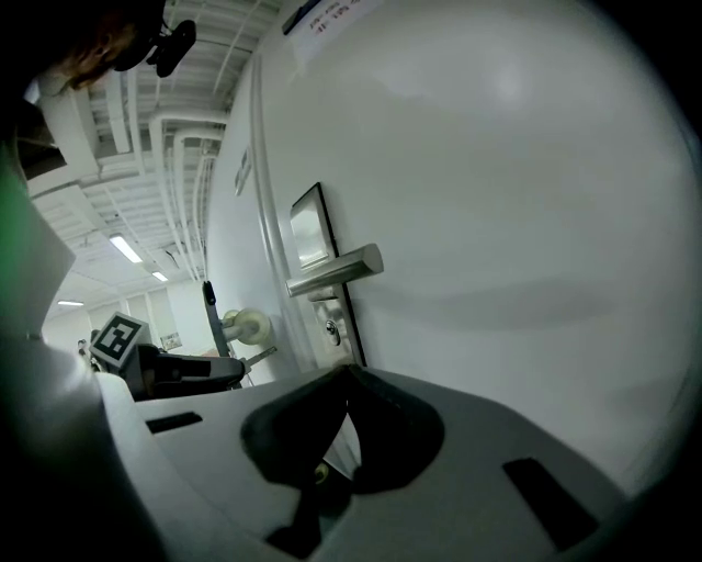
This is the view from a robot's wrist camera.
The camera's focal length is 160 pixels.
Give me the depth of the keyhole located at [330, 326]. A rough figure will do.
Roughly 23 cm.
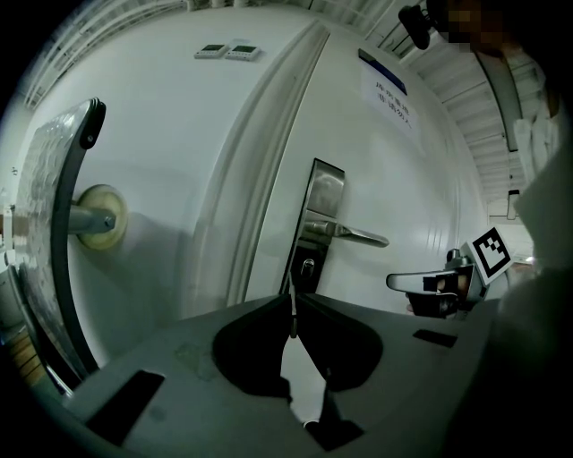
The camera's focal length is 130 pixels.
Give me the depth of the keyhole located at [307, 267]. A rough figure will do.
Roughly 23 cm.
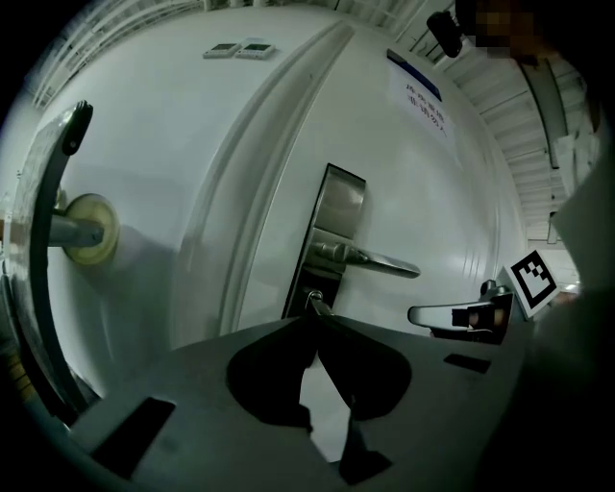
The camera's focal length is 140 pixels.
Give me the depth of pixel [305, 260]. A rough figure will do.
Roughly 19 cm.
